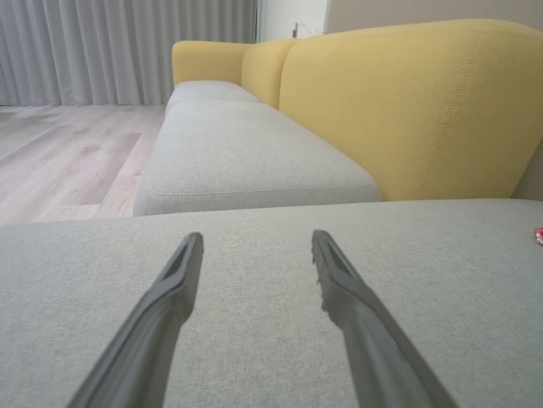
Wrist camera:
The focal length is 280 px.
### Identify the one closer to the camera: pixel (33,335) or pixel (422,256). Reply in plain English.
Should be pixel (33,335).

### Identify the one closer to the camera: pixel (383,347) or pixel (462,249). Reply in plain English.
Should be pixel (383,347).

### Identify the one closer to the camera: pixel (409,351) or pixel (117,207). Reply in plain English.
Should be pixel (409,351).

### How far is pixel (417,283) from where the picture was taken? Reply in plain English.
Pixel (417,283) sits about 280 millimeters away.

### Pixel (383,347) and pixel (417,283): distance? Reply in plain English.
Roughly 254 millimeters.

### I'd like to know the distance between pixel (422,256) and pixel (409,351). Reply in plain English.
298 millimeters or so.

